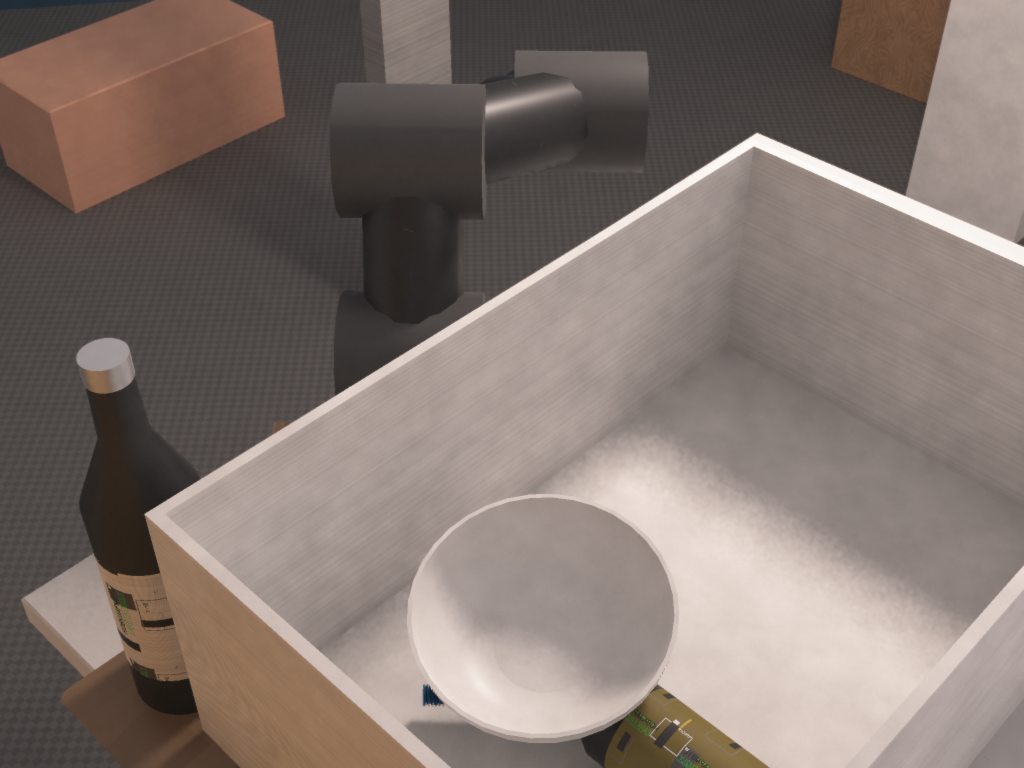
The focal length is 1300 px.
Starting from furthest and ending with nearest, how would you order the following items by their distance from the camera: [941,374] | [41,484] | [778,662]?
[41,484] > [941,374] > [778,662]

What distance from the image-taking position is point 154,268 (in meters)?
2.667

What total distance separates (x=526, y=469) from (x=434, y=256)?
7.39 inches

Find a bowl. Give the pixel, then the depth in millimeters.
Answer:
(543, 618), 897 millimeters

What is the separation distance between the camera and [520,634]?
0.890m

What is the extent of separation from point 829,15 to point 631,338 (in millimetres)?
2756

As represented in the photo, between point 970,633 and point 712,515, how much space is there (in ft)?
1.220

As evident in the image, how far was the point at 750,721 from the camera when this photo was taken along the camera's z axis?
91.3 cm

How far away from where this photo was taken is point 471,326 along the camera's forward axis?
90.7 cm

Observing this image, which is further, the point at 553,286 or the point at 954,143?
the point at 954,143

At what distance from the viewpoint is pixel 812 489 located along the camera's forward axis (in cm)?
108.4

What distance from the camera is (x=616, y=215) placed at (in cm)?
281.2

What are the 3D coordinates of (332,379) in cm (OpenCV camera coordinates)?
(-33.2, -0.8, 240.4)

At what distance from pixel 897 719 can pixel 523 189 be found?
91.22 inches

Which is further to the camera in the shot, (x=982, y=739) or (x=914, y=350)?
(x=914, y=350)

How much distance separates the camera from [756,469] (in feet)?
3.616

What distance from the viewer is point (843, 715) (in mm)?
917

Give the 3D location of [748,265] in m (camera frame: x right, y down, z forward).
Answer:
(0.210, -0.105, 1.153)
